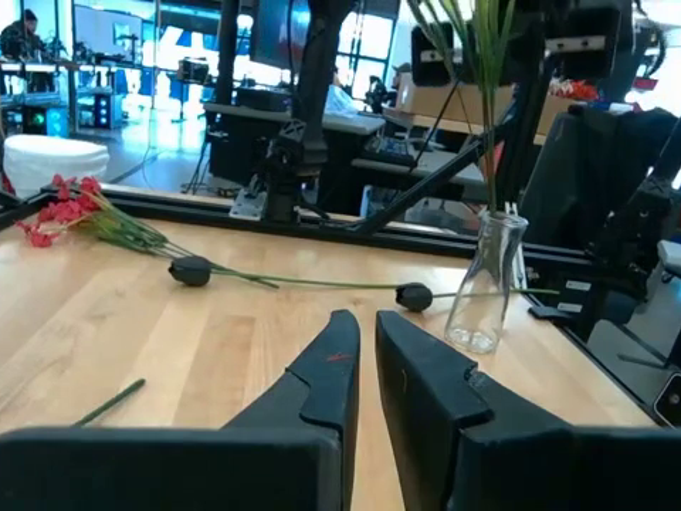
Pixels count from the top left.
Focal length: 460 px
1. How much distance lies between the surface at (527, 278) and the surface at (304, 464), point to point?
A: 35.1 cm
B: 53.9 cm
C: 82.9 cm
C
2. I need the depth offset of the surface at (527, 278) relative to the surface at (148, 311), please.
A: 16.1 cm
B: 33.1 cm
B
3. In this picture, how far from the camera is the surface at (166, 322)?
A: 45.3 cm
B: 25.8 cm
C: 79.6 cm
A
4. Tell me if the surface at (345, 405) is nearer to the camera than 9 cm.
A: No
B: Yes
B
